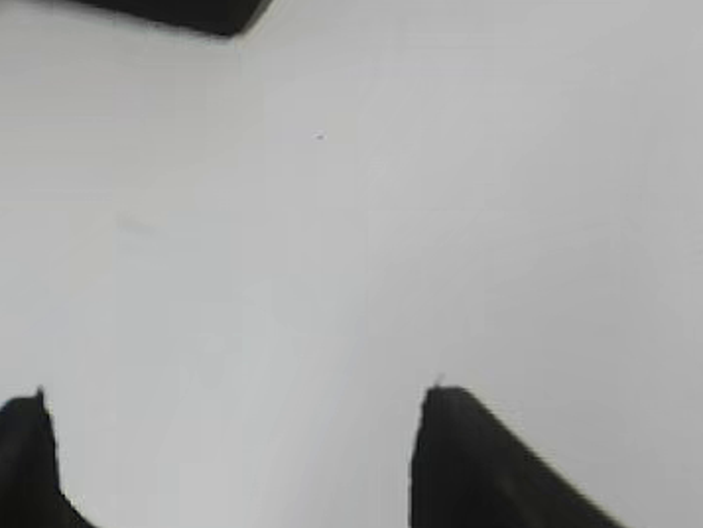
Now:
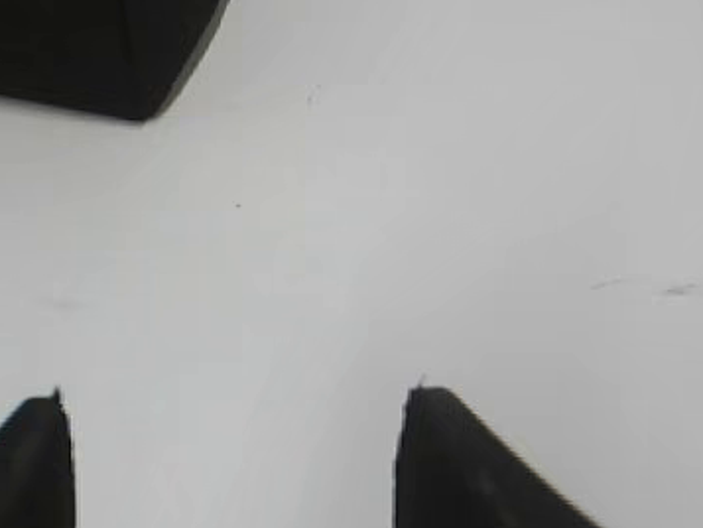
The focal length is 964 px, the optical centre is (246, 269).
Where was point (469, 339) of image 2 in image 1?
[560, 286]
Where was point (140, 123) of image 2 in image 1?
[227, 39]
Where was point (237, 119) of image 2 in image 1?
[328, 39]
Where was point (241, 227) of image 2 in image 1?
[327, 156]
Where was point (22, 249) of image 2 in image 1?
[105, 168]
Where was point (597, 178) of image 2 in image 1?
out of view
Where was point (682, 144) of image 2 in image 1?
out of view
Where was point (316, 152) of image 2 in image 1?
[409, 79]
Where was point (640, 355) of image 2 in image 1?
out of view
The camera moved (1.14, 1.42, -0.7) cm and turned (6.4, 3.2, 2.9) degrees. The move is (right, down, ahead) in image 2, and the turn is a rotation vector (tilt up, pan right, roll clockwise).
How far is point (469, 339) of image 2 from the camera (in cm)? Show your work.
Same point in image 1: (560, 286)
Lens distortion: small
With the camera's turn undone = (560, 286) rotated by (-6.4, -3.2, -2.9) degrees = (507, 379)
Disparity in y = 379 - 339 = 40 px
Pixels from centre = 379 - 269 = 110 px
Depth = (focal length * move down - pixels from centre * move ahead) / disparity = (964 * 1.42 - 110 * (-0.7)) / 40 = (1368.88 - (-77)) / 40 = 1445.88 / 40 = 36.1 cm
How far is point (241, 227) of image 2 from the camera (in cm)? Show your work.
Same point in image 1: (327, 156)
Lens distortion: small
With the camera's turn undone = (327, 156) rotated by (-6.4, -3.2, -2.9) degrees = (270, 262)
Disparity in y = 262 - 227 = 35 px
Pixels from centre = 262 - 269 = -7 px
Depth = (focal length * move down - pixels from centre * move ahead) / disparity = (964 * 1.42 - (-7) * (-0.7)) / 35 = (1368.88 - 4.9) / 35 = 1363.98 / 35 = 39.0 cm
